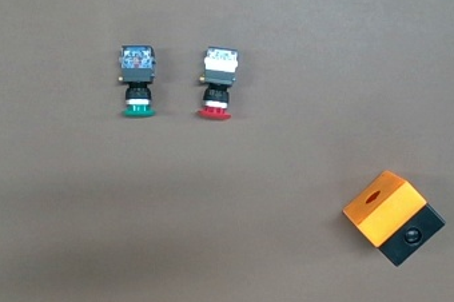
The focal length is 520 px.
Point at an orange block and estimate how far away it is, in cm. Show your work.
Position in the image: (387, 203)
Edge pixels: (359, 230), (409, 183)
Apparent size = sqrt((409 - 359)^2 + (230 - 183)^2) = 69 px
Real size ≈ 7.1 cm
Distance from the camera = focal length * real size / apparent size = 520 * 7.1 / 69 = 53.5 cm
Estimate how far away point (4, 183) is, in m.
0.63
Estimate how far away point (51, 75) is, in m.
0.60
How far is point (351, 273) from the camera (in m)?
0.63
